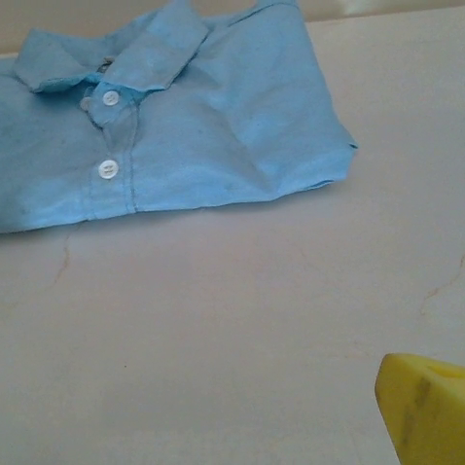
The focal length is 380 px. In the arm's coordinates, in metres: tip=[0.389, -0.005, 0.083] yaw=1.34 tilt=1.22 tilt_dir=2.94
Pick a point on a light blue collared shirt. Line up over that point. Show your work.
Light blue collared shirt: pixel (178, 111)
Going straight down, the gripper lands at: (199, 454)
Error right in the picture ≈ -0.004 m
Error up in the picture ≈ 0.179 m
Picture right, in the arm's axes = (cos(yaw), sin(yaw)) = (cos(1.34), sin(1.34)) = (0.229, 0.973)
Picture up, in the arm's axes = (-sin(yaw), cos(yaw)) = (-0.973, 0.229)
Move = error right × picture right + error up × picture up = -0.004 × (0.229, 0.973) + 0.179 × (-0.973, 0.229) = (-0.175, 0.037) m
Target = tip + move = (0.389, -0.005) + (-0.175, 0.037) = (0.214, 0.032) m
Distance to move = √((-0.175)² + 0.037²) = 0.179 m
Lined up before moving (within 0.02 m)? 0.179 ≥ 0.02, so no
